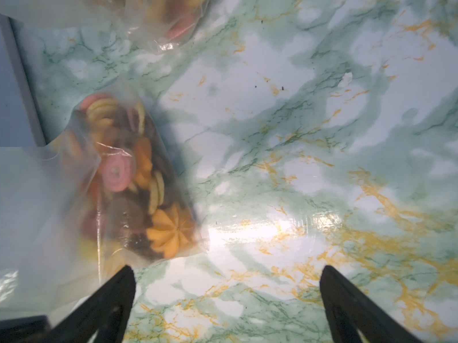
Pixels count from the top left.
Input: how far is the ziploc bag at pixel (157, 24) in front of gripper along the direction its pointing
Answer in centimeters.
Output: About 13.4 centimeters.
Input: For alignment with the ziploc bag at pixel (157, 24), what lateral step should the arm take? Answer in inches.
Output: 2.3 inches left.
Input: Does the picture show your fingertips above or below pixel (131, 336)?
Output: Above.
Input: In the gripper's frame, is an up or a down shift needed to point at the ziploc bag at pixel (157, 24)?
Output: Up.
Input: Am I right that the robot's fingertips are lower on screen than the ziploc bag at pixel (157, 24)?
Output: Yes.
